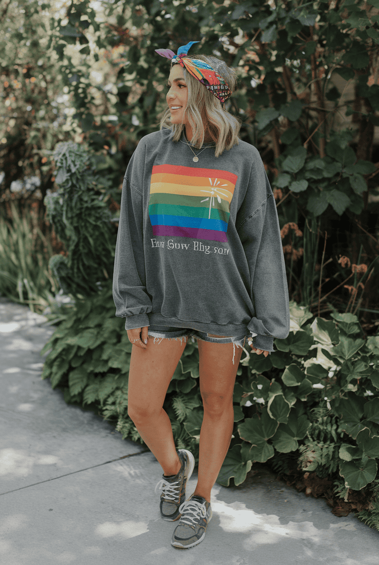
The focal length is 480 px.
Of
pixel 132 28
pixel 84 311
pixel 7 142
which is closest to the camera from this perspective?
pixel 84 311

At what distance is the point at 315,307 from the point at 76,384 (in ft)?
5.68

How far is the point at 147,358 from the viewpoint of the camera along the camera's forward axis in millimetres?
1963

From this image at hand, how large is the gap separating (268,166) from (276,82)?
28.1 inches

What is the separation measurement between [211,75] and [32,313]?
3.49m

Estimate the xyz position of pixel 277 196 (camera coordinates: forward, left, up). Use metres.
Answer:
(3.41, -0.62, 0.61)

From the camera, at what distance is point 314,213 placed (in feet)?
9.76

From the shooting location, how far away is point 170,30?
362 cm

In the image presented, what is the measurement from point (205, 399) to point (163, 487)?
0.50 metres

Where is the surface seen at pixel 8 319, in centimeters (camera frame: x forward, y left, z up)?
(455, 171, -35)

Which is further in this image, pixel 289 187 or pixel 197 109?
pixel 289 187

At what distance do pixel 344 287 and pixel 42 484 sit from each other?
2440 millimetres

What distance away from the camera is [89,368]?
320 cm

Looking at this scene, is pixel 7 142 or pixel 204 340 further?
pixel 7 142

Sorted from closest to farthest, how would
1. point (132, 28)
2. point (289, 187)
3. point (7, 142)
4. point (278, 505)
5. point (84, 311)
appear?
1. point (278, 505)
2. point (289, 187)
3. point (84, 311)
4. point (132, 28)
5. point (7, 142)

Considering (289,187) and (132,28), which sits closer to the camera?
(289,187)

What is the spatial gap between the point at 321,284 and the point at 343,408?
125cm

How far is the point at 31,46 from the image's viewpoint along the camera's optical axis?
17.0ft

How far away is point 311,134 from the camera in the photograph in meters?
3.27

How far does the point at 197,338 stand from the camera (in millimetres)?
1984

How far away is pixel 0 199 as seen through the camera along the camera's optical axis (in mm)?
6371

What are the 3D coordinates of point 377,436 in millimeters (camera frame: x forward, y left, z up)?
(2172, -847, -695)

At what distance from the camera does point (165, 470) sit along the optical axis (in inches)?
85.1
